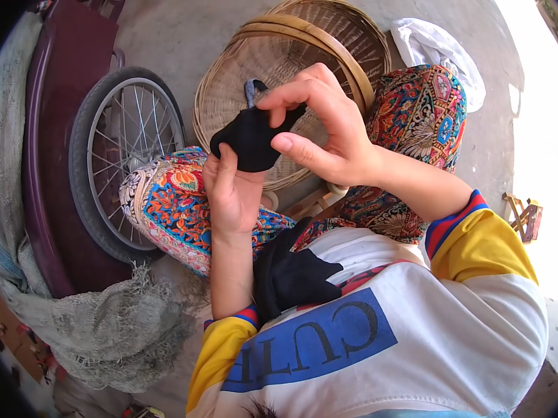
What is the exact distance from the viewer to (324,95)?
0.435 feet

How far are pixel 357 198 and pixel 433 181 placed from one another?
16.7 cm

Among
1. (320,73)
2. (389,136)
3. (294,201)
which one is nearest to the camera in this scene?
(320,73)

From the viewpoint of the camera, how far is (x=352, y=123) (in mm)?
144

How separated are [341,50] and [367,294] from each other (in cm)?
31.7

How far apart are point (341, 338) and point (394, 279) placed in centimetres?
9.2

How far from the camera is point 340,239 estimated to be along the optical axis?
347 mm

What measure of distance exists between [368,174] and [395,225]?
19.3 cm

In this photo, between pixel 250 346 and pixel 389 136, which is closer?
pixel 250 346

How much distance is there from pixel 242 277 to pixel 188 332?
35.0cm

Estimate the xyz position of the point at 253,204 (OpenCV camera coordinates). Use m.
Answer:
(-0.030, -0.006, 0.254)

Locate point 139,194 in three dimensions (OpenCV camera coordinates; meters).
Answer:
(-0.186, -0.018, 0.240)

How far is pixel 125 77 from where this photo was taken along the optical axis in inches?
11.31

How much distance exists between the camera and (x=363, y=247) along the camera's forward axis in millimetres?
321

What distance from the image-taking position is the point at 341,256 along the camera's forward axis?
1.061 ft

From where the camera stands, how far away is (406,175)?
0.657 feet

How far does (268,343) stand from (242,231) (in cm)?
13.9

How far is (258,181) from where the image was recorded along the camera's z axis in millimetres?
258

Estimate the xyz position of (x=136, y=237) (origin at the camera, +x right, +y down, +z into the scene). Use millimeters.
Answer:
(-311, 64, 388)

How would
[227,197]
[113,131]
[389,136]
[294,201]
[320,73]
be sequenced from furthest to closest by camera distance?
[294,201] → [113,131] → [389,136] → [227,197] → [320,73]

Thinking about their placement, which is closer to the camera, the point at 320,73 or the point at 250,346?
the point at 320,73

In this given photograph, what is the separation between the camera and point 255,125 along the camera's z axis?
0.171 m
